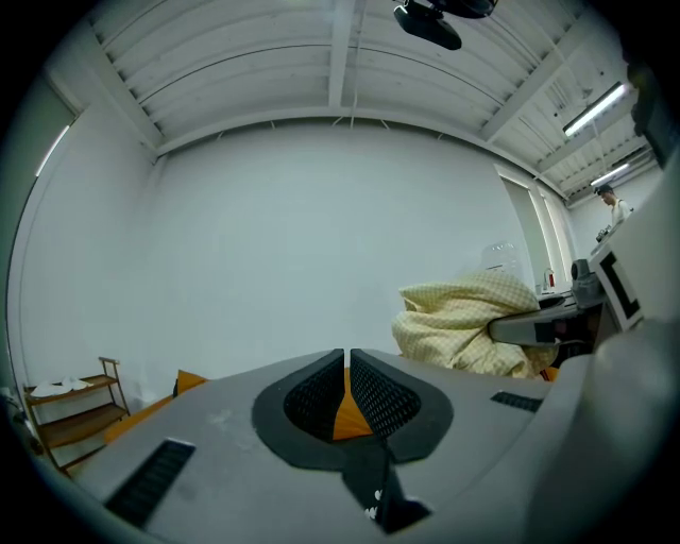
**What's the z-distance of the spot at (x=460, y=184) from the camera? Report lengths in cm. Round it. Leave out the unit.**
123

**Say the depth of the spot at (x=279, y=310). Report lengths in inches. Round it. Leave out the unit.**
33

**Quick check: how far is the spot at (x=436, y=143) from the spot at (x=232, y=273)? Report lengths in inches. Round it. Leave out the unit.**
86

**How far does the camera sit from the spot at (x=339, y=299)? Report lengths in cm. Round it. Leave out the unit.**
90

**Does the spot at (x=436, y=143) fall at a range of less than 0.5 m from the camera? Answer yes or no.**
no

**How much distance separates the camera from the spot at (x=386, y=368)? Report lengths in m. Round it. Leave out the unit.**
0.08

